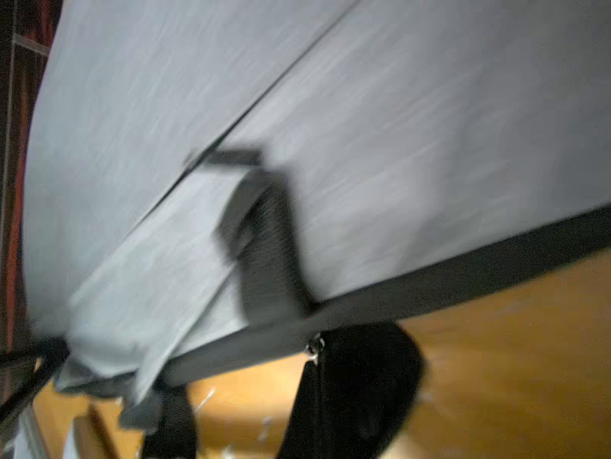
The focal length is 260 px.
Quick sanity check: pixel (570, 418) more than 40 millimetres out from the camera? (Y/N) Y.
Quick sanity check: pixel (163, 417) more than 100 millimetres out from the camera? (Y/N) Y.
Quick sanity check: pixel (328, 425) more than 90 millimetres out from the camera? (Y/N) N.
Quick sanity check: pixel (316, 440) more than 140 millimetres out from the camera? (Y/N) N.
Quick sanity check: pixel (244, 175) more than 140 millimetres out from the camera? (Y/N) N.
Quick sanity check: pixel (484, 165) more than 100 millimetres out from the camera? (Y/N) N.
